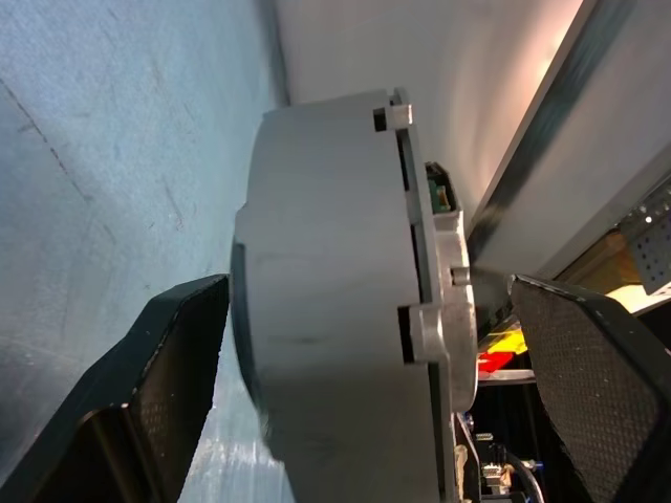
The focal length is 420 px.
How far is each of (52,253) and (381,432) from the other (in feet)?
0.396

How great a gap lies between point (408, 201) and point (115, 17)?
17.0 centimetres

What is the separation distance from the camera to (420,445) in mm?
74

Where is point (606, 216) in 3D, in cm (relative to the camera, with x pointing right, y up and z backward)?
(28.6, 3.9, -43.1)

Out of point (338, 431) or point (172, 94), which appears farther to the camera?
point (172, 94)

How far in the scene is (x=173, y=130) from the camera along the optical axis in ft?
0.751

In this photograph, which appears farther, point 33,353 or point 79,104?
point 79,104

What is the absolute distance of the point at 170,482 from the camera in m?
0.069

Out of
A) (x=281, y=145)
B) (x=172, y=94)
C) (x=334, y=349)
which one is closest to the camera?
(x=334, y=349)

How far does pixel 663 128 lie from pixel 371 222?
0.381m

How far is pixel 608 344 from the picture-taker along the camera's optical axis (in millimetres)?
66

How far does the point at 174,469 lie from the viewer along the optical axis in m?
0.071

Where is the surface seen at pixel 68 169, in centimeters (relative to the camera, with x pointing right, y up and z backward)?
(-9.3, 2.9, -14.1)

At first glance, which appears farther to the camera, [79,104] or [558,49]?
[558,49]

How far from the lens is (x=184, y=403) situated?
2.95 inches

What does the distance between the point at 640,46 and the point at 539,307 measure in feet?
1.185

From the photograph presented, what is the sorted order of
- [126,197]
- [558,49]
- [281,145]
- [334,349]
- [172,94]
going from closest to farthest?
[334,349], [281,145], [126,197], [172,94], [558,49]

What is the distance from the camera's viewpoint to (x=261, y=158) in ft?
0.297

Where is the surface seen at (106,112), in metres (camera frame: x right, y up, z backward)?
(-0.093, 0.057, -0.165)

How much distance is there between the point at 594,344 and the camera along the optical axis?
70 mm

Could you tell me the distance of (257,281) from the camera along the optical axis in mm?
77

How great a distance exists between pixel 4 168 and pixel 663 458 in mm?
160

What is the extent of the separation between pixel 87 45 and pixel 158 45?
68 millimetres
